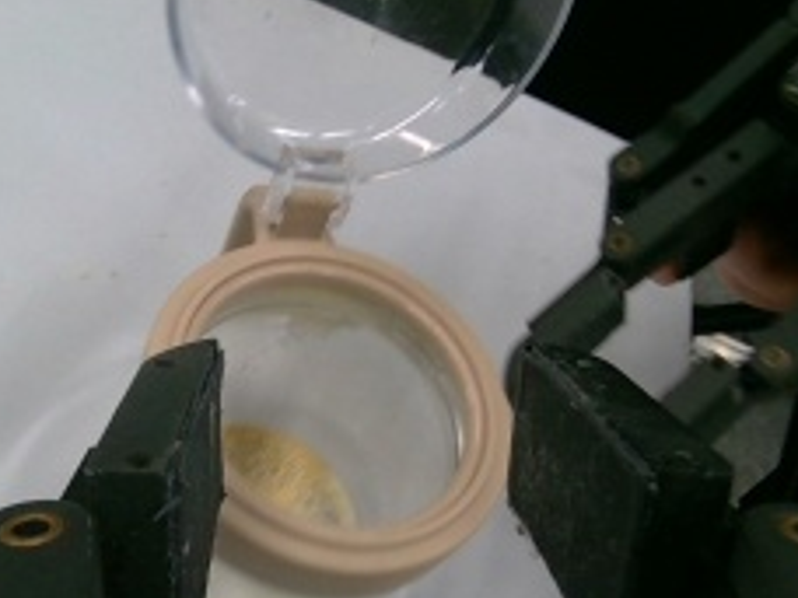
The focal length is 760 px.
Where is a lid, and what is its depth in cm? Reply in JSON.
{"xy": [351, 68], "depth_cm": 16.0}
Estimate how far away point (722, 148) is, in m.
0.19
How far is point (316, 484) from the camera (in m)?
0.25
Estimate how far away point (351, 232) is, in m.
0.32
